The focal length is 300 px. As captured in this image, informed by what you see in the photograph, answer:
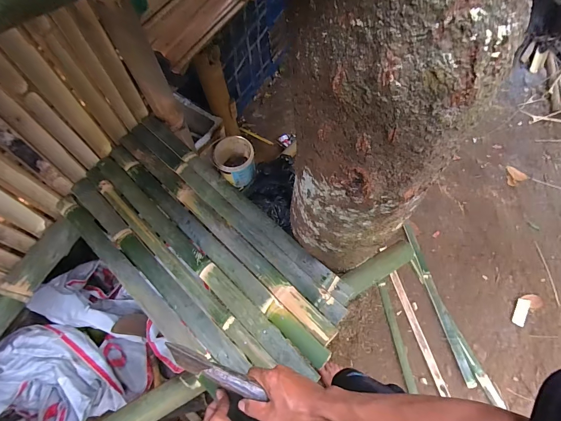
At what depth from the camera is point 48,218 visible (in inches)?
29.03

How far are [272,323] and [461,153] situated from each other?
59.65 inches

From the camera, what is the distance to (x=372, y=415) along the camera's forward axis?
358 mm

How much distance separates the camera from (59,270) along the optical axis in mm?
1111

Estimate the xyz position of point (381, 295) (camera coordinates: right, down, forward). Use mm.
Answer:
(436, 366, 1314)

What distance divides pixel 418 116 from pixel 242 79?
4.807 ft

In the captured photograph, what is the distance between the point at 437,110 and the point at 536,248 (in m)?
1.563

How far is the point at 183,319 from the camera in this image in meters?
0.607

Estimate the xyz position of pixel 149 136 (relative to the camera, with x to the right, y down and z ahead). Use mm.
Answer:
(-364, -206, 844)

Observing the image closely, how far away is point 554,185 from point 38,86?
207.2 cm

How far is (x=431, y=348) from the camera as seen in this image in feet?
4.024

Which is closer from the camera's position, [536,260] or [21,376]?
[21,376]

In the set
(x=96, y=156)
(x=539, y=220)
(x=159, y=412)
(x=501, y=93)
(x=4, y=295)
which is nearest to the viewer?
(x=159, y=412)

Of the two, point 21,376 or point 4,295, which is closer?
point 4,295

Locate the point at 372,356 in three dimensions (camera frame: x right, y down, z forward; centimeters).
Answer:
(36.8, 58.6, 122.4)

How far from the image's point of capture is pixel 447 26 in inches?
8.82

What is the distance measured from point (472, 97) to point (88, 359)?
4.270 feet

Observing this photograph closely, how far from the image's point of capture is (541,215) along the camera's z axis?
1.471 m

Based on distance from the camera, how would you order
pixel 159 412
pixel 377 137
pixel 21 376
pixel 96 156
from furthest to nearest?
pixel 21 376 > pixel 96 156 > pixel 159 412 > pixel 377 137

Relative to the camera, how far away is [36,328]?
1088 mm

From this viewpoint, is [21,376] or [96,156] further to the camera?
[21,376]

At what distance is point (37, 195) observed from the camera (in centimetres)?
69.2

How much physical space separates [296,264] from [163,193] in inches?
14.71
